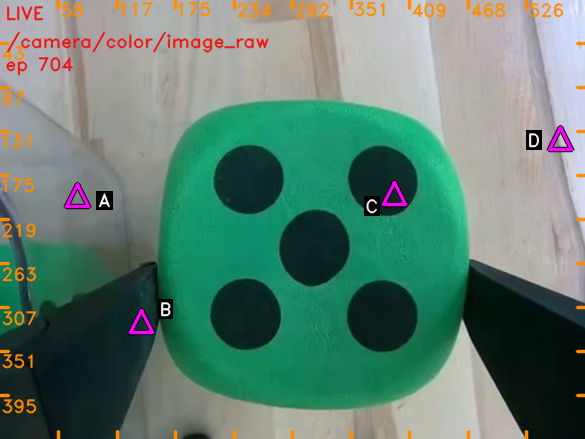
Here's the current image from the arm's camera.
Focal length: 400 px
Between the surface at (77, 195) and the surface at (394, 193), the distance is 0.142 m.
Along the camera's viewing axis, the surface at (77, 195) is 0.173 m out.
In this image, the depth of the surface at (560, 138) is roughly 0.183 m.
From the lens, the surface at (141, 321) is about 0.092 m away.
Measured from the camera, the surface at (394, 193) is 0.098 m away.
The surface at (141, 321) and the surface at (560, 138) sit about 0.191 m from each other.
